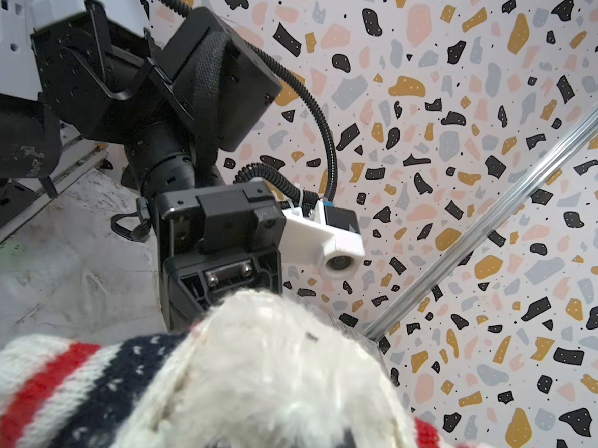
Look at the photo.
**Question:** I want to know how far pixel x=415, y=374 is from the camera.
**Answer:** 75.3 cm

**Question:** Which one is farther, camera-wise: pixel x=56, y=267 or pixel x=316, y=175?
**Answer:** pixel x=316, y=175

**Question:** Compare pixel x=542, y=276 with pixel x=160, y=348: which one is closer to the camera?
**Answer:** pixel x=160, y=348

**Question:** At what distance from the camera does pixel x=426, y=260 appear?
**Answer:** 84.5 cm

